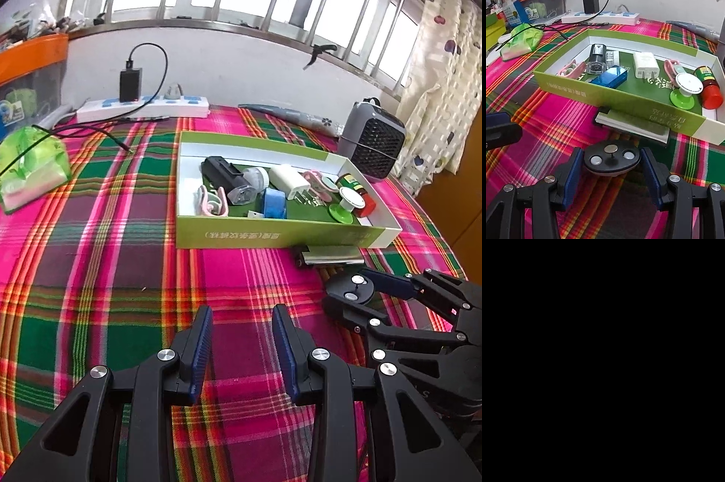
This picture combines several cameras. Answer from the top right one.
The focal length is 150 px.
I'd like to know the width of the black disc at column 611, row 159. (Unit: cm) Digits only. 4.4
In this picture, how far from the camera is the green box at column 569, row 88 (cm)? Digits only. 15.7
What's the distance between the black disc at column 611, row 159 and the green box at column 569, row 88 (cm)? Digits only. 9.4
Depth reading at the black disc at column 611, row 159 (cm)? Digits only. 10.6
